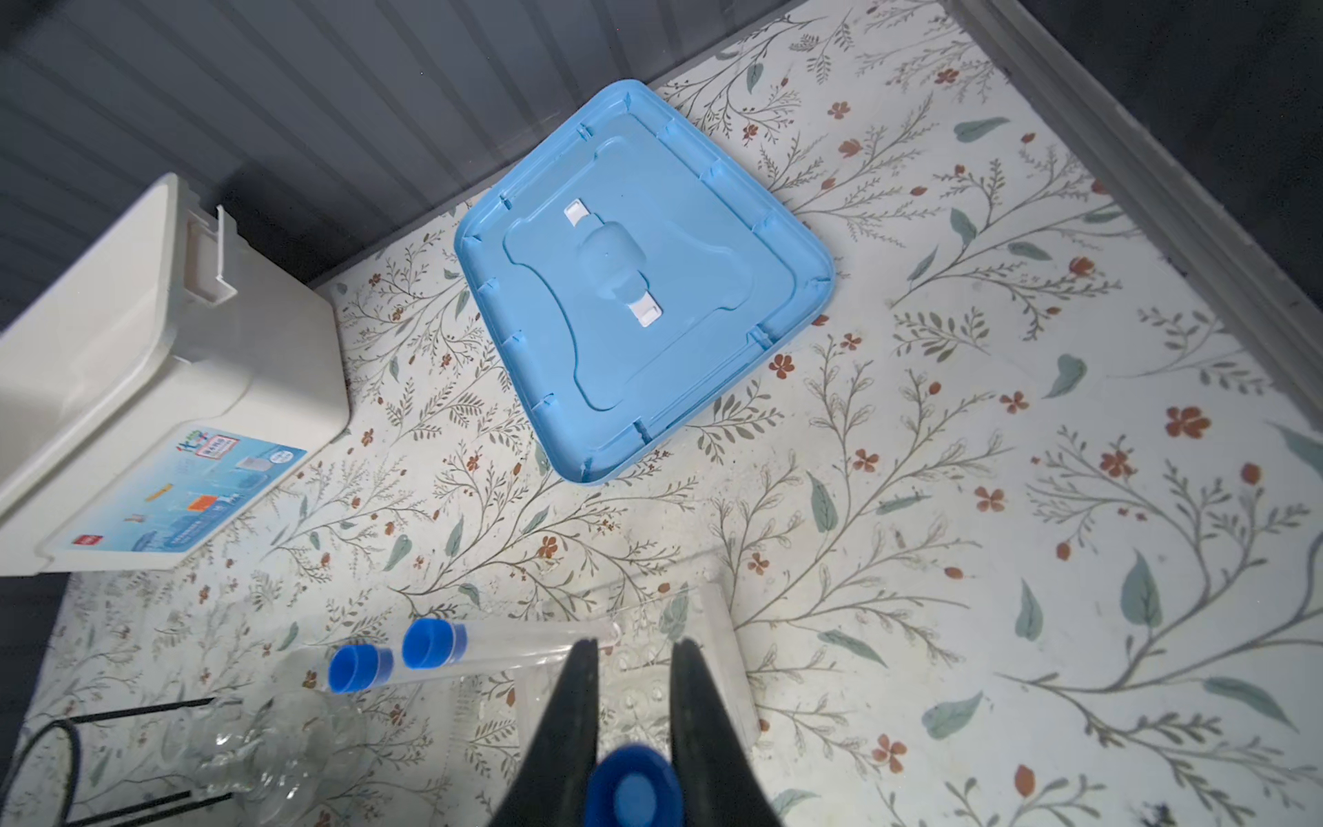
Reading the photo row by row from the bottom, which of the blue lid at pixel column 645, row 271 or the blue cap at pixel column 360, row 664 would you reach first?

The blue cap

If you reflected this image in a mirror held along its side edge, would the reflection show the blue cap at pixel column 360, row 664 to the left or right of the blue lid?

Right

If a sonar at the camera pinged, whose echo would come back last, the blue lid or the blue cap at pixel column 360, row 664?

The blue lid

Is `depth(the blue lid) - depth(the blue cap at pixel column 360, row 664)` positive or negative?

Positive

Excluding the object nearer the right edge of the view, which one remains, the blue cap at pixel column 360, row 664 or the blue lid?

The blue cap

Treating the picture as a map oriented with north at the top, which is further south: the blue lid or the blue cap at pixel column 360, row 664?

The blue cap

